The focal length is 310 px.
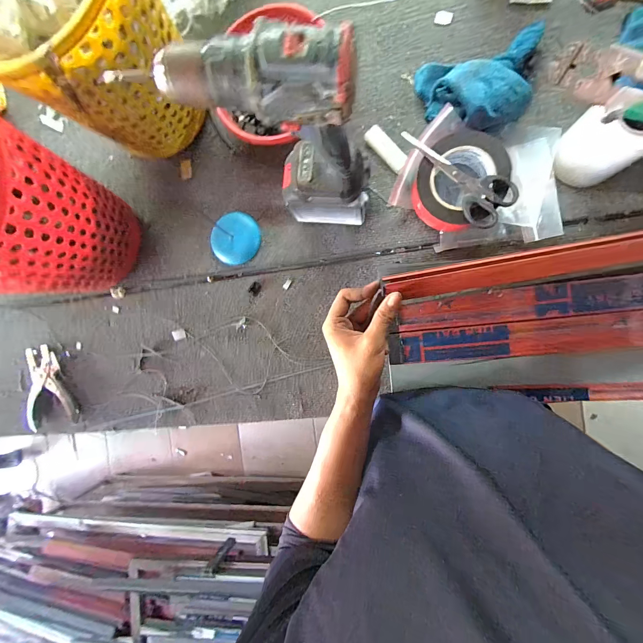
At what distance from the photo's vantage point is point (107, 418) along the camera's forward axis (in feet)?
1.850

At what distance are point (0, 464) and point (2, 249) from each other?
173.9cm

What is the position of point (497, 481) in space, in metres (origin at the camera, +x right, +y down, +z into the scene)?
(0.143, 0.130, 0.249)

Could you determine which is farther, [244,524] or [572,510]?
[244,524]

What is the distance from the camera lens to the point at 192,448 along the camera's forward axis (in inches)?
61.04

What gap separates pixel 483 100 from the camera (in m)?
0.412

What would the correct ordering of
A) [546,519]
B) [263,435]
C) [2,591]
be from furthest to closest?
[263,435]
[2,591]
[546,519]

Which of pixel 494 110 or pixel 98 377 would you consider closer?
pixel 494 110

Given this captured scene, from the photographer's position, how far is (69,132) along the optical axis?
0.622 metres

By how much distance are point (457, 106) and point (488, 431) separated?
1.386 feet

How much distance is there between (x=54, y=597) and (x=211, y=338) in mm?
1198

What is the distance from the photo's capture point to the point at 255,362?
0.530 meters

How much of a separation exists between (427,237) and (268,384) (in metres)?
0.354

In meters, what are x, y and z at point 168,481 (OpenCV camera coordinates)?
(-0.727, 0.760, 1.460)

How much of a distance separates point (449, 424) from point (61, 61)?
55.8 centimetres

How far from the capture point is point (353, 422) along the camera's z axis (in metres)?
0.373

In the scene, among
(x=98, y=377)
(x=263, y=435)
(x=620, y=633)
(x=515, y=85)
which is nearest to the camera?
(x=620, y=633)

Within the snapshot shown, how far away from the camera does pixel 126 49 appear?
0.345 metres

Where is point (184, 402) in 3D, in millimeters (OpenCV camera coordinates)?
(-245, 145, 553)

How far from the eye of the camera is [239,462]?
1579 millimetres

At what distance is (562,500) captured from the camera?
218mm

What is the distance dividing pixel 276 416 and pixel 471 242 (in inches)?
16.53

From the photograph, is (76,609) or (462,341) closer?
(462,341)
